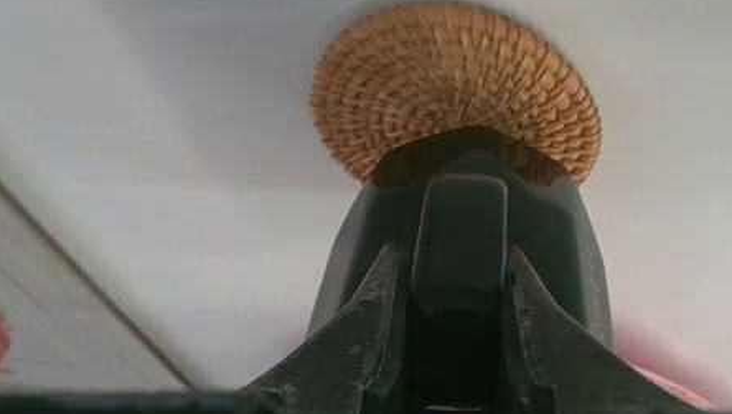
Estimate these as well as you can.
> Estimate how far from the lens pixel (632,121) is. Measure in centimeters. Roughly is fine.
22
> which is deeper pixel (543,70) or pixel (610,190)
pixel (610,190)
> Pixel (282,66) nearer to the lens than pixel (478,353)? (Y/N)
N
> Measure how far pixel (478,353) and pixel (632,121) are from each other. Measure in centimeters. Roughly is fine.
13
